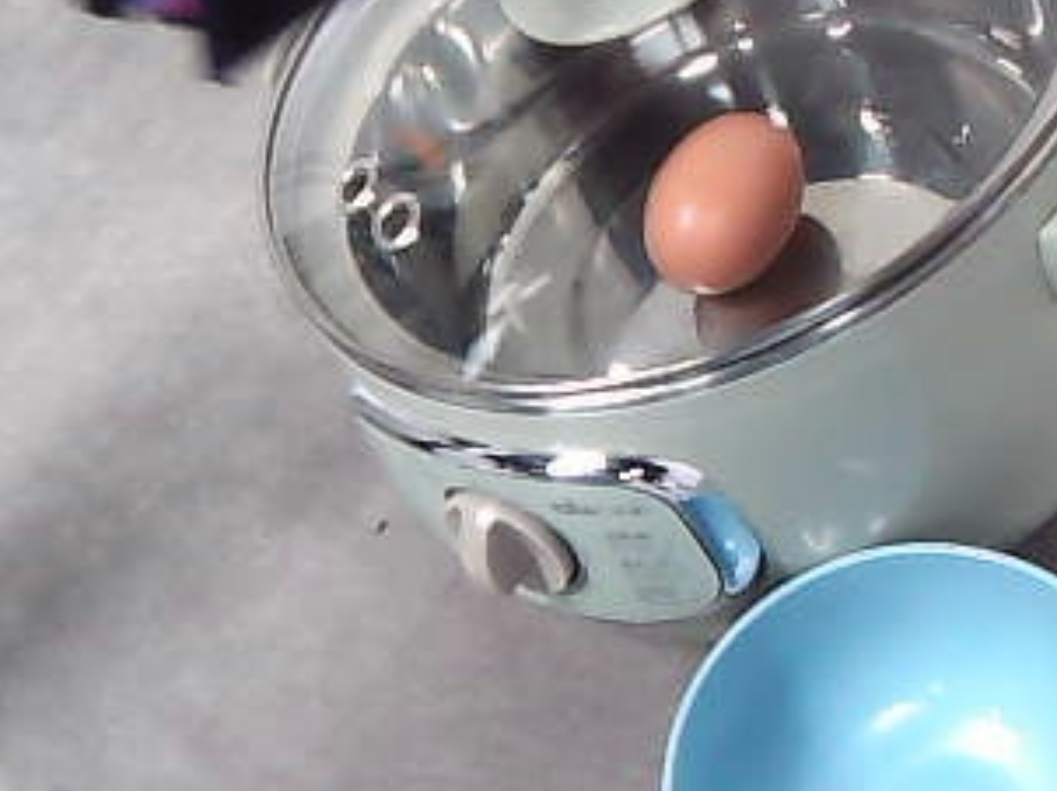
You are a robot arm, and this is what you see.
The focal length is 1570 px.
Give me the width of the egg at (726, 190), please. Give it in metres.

about 0.044 m

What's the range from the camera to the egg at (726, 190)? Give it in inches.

about 17.5 in

